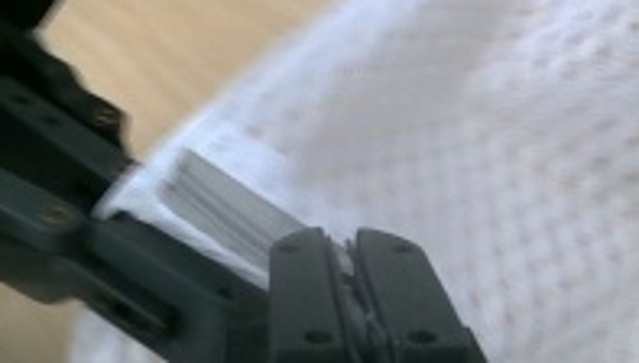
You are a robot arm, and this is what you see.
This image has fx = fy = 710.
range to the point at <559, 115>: 183 mm.
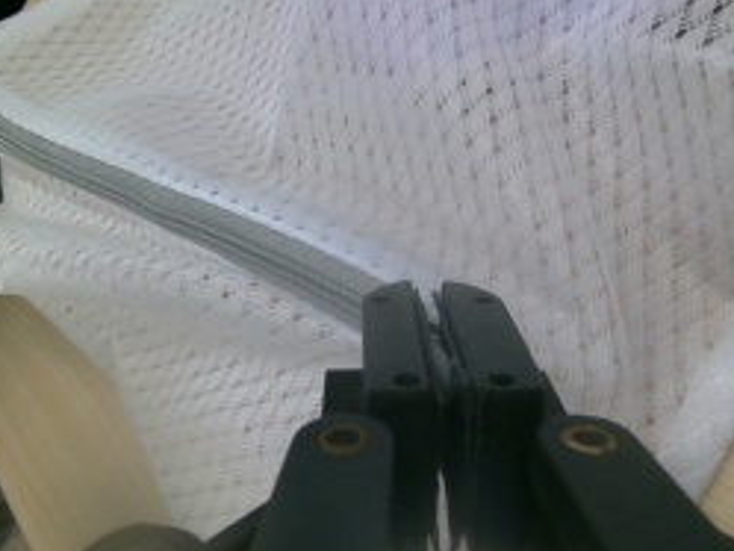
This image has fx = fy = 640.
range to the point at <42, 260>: 200 mm.
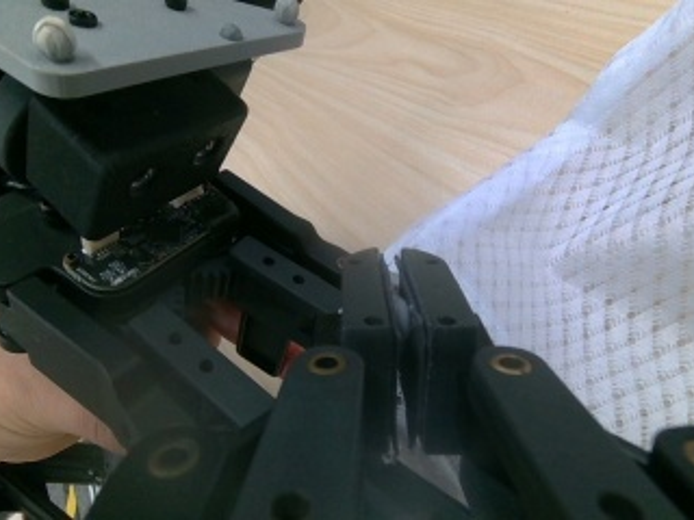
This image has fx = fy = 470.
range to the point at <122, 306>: 116 mm.
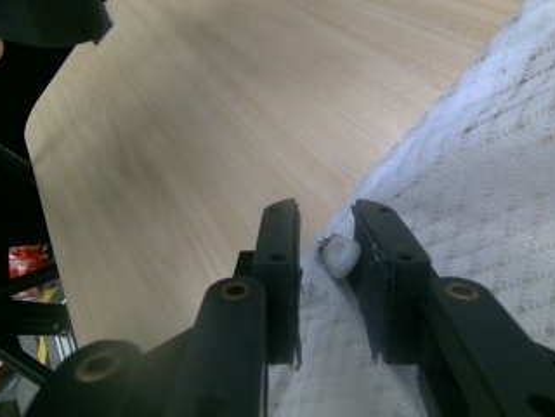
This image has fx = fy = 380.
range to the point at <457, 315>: 60 mm.
